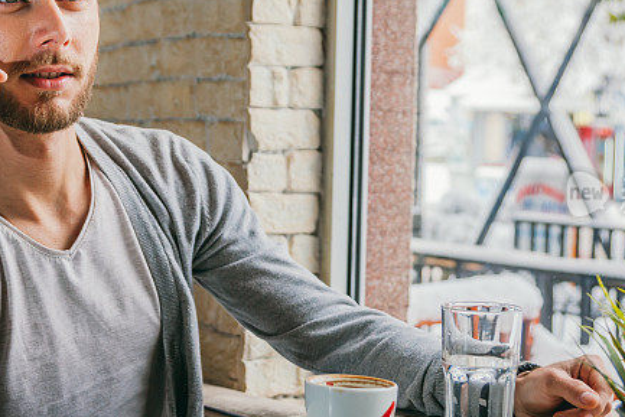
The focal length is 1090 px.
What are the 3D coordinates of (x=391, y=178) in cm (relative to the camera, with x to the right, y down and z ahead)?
(18, -7, 251)

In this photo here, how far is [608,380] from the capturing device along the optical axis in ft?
3.17

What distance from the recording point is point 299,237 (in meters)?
2.37

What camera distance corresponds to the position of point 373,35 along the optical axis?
245 cm

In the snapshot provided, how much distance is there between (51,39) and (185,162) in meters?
0.32

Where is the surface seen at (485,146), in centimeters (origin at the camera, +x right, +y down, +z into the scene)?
(39, -14, 243)

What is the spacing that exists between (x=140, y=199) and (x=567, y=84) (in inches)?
40.3

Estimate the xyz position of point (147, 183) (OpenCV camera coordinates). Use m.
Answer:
(-0.25, -0.04, 1.63)

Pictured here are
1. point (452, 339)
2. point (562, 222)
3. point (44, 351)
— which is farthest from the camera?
point (562, 222)

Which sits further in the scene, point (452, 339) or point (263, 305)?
point (263, 305)

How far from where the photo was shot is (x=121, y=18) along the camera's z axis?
2583 millimetres

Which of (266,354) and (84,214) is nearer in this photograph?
(84,214)

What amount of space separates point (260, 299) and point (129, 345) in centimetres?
22

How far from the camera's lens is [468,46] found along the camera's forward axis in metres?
2.46

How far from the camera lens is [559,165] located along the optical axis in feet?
7.37

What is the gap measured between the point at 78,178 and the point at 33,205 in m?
0.09

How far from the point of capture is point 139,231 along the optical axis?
5.15 feet

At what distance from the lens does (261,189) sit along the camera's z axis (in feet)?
7.46

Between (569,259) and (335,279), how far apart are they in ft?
1.67

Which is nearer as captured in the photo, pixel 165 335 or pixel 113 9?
pixel 165 335

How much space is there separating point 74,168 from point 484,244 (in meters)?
1.15

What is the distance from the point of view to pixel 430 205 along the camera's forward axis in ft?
8.34

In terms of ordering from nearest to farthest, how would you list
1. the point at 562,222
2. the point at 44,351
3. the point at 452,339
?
the point at 452,339 < the point at 44,351 < the point at 562,222
